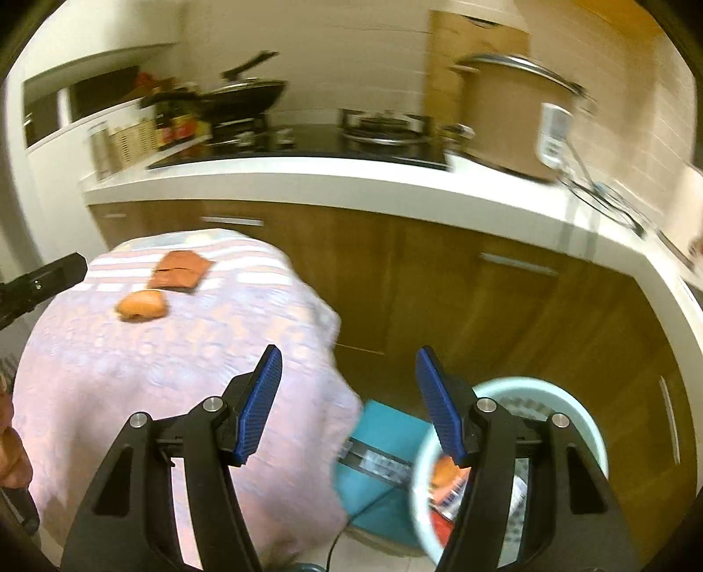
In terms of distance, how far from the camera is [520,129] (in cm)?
35.1

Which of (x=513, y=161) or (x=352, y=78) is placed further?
(x=352, y=78)

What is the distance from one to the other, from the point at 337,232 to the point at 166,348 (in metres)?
0.300

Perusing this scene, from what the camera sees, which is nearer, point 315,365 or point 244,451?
point 244,451

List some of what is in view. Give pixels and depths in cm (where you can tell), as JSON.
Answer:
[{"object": "table", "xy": [132, 374], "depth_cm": 22.6}, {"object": "cabinets", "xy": [440, 286], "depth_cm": 43.7}, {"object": "basket", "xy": [589, 423]}, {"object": "bun", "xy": [143, 306], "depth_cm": 27.3}, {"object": "packet", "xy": [180, 275], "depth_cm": 32.1}]

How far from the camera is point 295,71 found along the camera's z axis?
70.4cm

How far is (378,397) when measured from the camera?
2.403ft

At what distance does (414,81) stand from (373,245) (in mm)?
640

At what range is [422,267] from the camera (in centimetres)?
42.3

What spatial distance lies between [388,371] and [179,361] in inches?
19.33

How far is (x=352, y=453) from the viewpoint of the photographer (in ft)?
1.461

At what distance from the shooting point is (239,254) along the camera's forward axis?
37.4 cm

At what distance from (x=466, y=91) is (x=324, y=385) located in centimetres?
56.4

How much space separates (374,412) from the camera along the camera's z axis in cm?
51.3

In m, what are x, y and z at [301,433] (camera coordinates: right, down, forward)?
(-0.043, 0.129, 0.210)

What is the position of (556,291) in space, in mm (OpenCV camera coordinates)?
(356, 8, 368)

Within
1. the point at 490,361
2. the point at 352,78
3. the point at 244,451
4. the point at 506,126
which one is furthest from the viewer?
the point at 352,78

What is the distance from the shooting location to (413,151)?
449 millimetres
